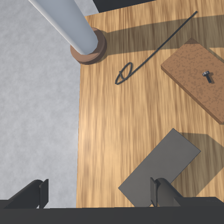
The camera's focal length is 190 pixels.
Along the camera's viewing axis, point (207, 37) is 38.7 centimetres out.
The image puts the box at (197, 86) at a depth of 35.2 centimetres.
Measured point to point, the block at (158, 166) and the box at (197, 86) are 16.9 centimetres apart.
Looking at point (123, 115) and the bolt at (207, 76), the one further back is point (123, 115).
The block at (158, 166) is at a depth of 30.0 centimetres.
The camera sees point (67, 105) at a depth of 140.9 centimetres.
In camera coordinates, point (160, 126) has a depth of 37.9 centimetres.
